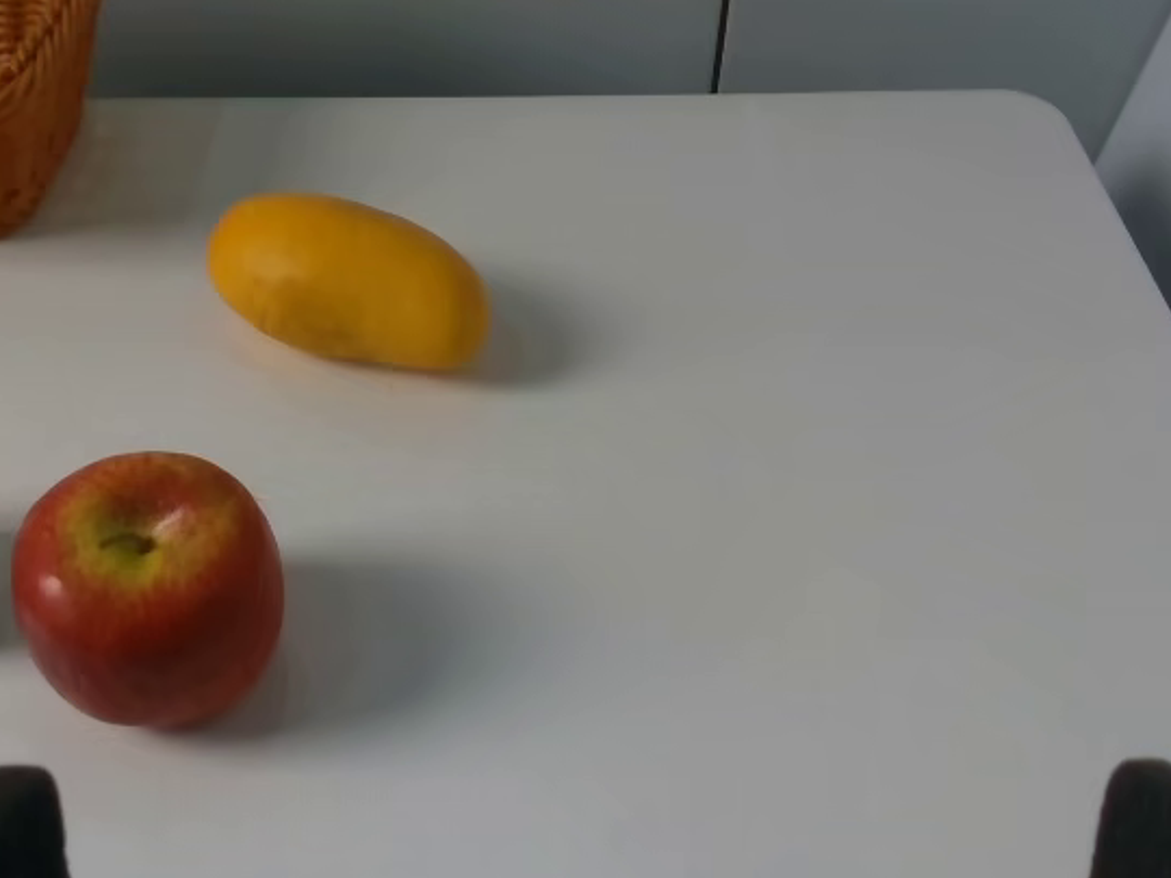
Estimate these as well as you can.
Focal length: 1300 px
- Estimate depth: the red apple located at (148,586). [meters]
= 0.369
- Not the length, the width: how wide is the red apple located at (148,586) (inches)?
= 2.9
